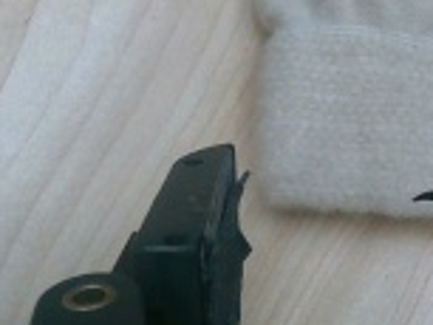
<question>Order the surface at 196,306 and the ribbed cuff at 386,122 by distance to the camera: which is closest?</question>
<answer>The surface at 196,306.</answer>
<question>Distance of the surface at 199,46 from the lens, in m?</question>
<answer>~0.194 m.</answer>
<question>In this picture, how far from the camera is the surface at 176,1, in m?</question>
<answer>~0.199 m.</answer>
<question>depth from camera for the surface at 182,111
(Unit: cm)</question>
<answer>~18.6 cm.</answer>
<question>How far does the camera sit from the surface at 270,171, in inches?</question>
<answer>~6.8 in.</answer>
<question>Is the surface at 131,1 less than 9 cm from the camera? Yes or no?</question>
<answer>No.</answer>
